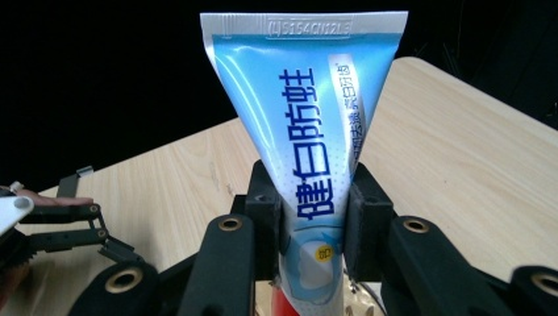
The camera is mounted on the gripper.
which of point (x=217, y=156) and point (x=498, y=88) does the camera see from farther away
I'd go with point (x=498, y=88).
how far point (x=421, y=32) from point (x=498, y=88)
I'd say 357 mm.
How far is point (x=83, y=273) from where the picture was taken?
The depth is 265 mm.
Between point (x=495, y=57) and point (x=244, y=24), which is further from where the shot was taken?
I'd go with point (x=495, y=57).
